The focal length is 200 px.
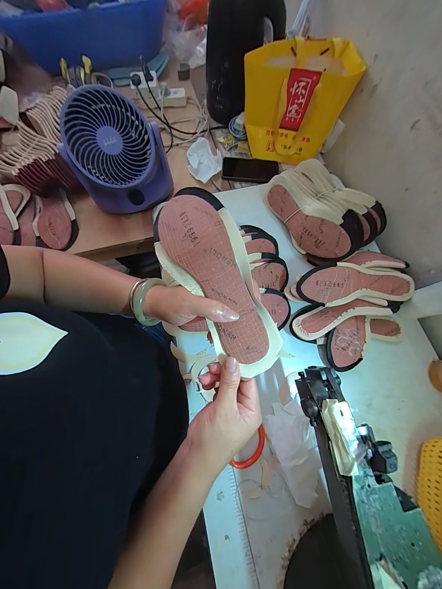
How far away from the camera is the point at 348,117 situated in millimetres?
514

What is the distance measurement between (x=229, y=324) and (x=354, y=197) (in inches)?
17.26

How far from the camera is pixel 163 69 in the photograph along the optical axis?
779mm

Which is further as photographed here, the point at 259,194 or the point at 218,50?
the point at 218,50

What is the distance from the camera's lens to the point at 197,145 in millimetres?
631

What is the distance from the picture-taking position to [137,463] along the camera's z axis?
0.837 feet

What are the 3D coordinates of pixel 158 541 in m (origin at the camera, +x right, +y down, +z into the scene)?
(-0.061, 0.242, 0.199)

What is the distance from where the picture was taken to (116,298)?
0.282m

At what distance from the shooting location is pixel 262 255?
1.445 ft

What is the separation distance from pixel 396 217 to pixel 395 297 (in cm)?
18.6

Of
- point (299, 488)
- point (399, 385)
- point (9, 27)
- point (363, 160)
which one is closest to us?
point (299, 488)

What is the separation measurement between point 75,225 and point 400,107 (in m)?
0.776

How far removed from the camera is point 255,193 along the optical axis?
1.765ft

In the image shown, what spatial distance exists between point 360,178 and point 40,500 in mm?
819

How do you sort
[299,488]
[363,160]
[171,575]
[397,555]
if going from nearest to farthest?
[397,555]
[171,575]
[299,488]
[363,160]

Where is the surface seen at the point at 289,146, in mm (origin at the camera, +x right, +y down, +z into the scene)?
(192, -414, 572)

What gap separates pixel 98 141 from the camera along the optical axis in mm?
415

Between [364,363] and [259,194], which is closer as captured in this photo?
[364,363]

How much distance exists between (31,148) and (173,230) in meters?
0.618

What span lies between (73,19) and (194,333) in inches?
38.96

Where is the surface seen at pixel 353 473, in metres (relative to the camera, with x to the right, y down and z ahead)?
(0.132, 0.177, 0.202)

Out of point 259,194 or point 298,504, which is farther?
point 259,194

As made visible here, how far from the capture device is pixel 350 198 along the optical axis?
0.454m
